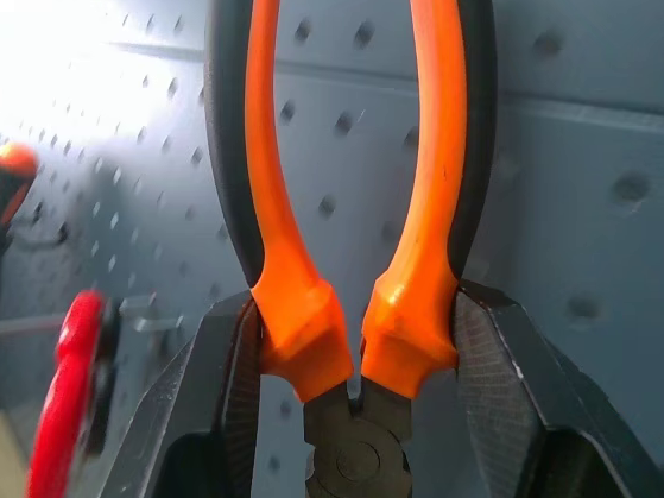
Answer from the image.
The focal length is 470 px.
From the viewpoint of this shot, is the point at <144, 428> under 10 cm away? yes
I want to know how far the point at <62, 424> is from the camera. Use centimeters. 15.6
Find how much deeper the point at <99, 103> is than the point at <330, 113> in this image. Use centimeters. 10.0
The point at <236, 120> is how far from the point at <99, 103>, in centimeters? 20.6
